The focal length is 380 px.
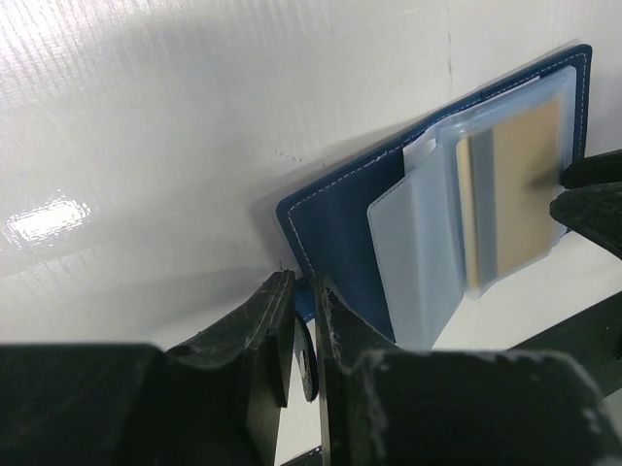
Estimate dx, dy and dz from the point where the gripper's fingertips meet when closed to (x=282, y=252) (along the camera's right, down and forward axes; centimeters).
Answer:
(-0.9, -0.9, 1.1)

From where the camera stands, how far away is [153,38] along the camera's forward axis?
0.11 metres

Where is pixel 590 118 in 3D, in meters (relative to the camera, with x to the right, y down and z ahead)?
(0.140, -0.060, 0.191)

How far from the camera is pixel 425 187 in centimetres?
14.9

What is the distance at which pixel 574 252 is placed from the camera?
0.24m

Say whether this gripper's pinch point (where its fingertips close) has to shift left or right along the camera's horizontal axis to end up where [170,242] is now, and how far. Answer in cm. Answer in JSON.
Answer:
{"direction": "left", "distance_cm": 4.9}

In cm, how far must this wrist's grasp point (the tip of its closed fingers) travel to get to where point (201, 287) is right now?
4.2

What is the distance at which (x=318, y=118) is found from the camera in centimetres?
14.2

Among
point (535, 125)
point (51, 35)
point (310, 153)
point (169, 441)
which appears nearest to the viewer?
point (169, 441)

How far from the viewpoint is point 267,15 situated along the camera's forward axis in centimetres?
12.1

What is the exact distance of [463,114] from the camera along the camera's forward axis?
15.9 cm

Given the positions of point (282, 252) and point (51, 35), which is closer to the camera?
point (51, 35)

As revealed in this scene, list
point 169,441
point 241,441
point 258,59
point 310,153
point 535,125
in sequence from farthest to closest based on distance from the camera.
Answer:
point 535,125 > point 310,153 > point 258,59 > point 241,441 > point 169,441

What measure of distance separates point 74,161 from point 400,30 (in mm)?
121

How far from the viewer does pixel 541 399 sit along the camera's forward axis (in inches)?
1.23

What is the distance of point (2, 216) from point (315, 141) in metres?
0.11

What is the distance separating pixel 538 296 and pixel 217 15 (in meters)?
0.24

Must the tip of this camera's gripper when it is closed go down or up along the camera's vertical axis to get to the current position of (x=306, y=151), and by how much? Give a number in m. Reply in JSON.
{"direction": "up", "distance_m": 0.049}

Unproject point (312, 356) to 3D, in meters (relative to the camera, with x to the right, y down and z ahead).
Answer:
(-0.001, 0.045, 0.142)

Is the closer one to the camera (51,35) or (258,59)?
(51,35)

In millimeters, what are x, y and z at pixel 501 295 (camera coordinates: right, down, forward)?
(113, 36, 231)

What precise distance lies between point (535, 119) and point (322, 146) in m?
0.10

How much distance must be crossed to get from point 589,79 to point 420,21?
97mm

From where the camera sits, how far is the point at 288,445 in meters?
0.22

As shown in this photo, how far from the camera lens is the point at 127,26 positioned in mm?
109

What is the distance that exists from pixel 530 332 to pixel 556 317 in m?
0.02

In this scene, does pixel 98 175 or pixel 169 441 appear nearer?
pixel 169 441
